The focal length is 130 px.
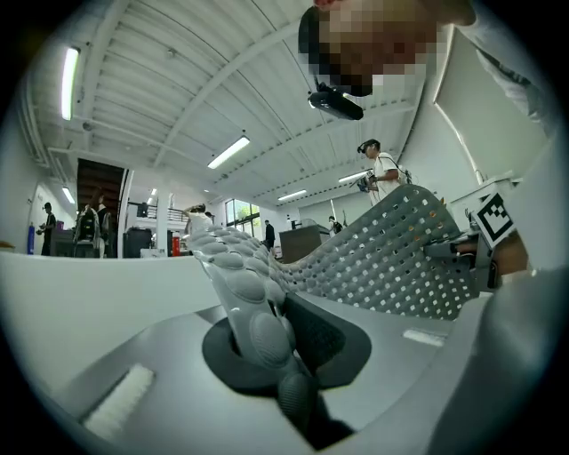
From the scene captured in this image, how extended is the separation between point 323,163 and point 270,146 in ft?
6.147

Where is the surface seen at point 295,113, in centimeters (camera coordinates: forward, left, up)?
(210.8, -19.6, 217.5)

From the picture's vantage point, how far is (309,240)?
1380 mm

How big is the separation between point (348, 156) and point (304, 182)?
5.856 ft

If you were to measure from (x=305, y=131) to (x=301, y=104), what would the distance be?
71.1cm

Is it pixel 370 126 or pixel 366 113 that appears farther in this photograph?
pixel 370 126

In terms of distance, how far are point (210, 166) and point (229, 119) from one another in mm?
1149

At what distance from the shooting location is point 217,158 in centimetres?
249.6

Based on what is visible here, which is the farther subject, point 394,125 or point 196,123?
point 394,125

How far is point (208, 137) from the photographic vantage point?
7.254 feet

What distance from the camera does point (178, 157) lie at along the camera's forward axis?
2.445m

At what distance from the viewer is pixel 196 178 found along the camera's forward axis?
3364 millimetres

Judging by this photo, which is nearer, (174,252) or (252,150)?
(174,252)

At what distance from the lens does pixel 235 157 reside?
303.7cm

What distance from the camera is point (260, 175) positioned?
4048mm

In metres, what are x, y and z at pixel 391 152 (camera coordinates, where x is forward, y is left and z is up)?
(3.396, -3.480, 2.462)

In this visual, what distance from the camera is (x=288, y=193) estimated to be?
5217 millimetres

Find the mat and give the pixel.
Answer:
[391, 259]
